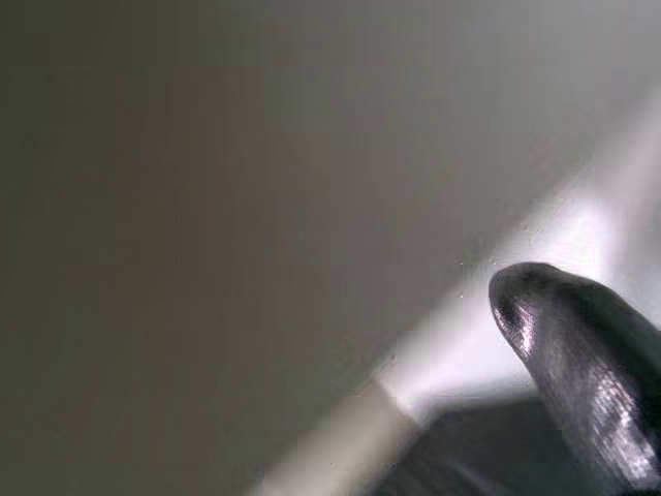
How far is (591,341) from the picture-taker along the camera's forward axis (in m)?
0.069

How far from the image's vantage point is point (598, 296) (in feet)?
0.254

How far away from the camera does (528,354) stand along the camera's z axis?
8.8cm

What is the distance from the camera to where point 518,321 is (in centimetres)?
8.9

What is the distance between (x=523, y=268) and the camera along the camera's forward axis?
0.315 feet

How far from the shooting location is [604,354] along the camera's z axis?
2.63 inches

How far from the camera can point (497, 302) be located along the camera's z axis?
98 mm

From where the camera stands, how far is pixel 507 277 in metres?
0.096

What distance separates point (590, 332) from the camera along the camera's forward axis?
0.070 meters
